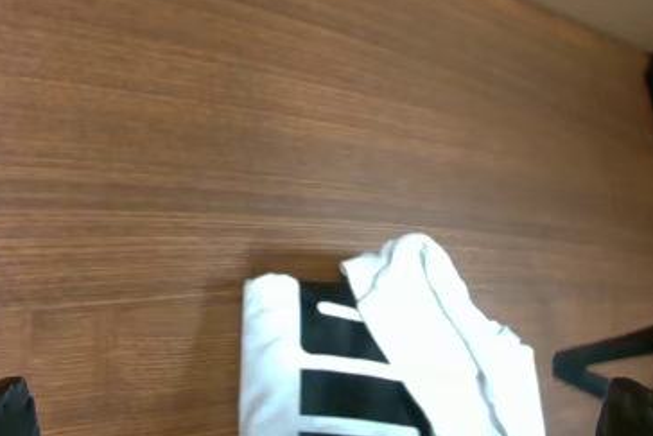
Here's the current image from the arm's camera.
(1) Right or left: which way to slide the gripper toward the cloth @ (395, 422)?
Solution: Should be right.
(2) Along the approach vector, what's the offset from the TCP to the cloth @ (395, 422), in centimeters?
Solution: Looks like 14.4 centimeters.
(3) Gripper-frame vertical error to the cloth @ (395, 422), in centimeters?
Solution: The gripper should go 15.8 centimeters down.
